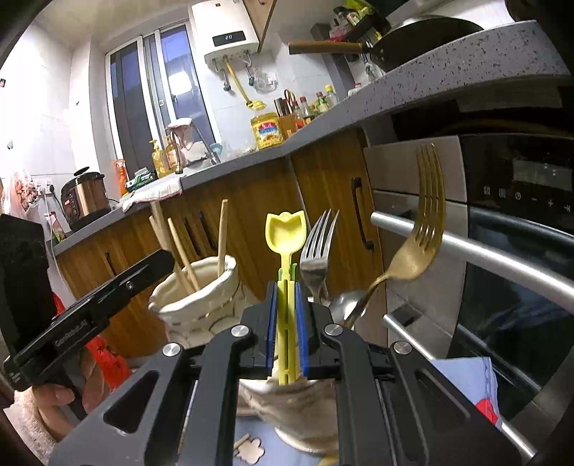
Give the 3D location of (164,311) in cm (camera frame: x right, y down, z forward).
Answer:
(-8.1, 5.1, 12.8)

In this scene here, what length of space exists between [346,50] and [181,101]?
53.00 inches

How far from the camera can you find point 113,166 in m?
1.131

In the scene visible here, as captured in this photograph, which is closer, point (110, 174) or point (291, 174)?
point (291, 174)

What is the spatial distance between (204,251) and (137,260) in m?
0.294

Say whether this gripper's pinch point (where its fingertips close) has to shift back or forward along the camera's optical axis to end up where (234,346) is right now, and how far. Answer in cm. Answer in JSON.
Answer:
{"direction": "back", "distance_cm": 5.8}

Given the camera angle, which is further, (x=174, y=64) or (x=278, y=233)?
(x=174, y=64)

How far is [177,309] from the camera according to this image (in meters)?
0.127

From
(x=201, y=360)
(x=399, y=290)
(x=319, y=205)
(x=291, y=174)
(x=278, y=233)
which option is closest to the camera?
(x=201, y=360)

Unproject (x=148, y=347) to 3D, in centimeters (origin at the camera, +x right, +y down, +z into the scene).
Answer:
(-66.0, 54.3, 82.3)

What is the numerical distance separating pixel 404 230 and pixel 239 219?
63.7 cm

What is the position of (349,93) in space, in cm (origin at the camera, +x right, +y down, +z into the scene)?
(31.9, -70.1, 89.8)

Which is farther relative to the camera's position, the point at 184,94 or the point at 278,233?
the point at 184,94

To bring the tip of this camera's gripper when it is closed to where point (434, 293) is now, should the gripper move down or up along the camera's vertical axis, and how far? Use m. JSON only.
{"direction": "down", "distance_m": 0.054}

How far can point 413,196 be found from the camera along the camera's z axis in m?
0.270

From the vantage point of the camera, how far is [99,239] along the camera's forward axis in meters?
0.671

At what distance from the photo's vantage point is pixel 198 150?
3.954 feet

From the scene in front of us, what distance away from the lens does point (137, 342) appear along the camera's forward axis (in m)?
0.803

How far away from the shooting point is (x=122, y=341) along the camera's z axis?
775mm

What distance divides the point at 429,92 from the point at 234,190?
70.6cm

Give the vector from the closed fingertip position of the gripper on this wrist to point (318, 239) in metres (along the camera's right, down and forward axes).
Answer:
(0.023, -0.033, 0.027)

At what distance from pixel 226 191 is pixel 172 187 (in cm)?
20.0

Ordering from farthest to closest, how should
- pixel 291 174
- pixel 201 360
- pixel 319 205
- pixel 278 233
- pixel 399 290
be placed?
pixel 291 174
pixel 319 205
pixel 399 290
pixel 278 233
pixel 201 360

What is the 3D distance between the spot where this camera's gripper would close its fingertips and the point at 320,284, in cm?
3.1

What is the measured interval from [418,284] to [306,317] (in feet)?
1.044

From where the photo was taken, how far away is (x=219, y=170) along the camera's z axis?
2.345 ft

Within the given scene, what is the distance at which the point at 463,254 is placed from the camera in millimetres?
161
